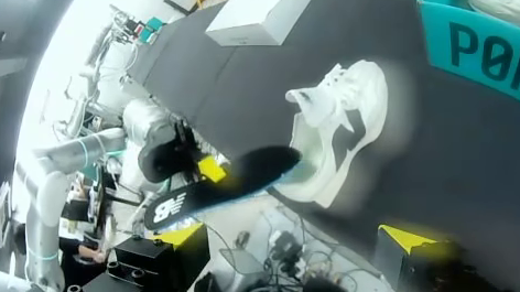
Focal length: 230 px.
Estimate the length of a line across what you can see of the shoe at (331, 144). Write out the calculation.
Actual span ≈ 25.2 cm
Endpoints: (325, 207), (340, 65)
Apparent span = √((340 - 325)² + (207 - 65)²) = 143 px
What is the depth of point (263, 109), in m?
0.59
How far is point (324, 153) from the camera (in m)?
0.35
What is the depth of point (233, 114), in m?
0.66
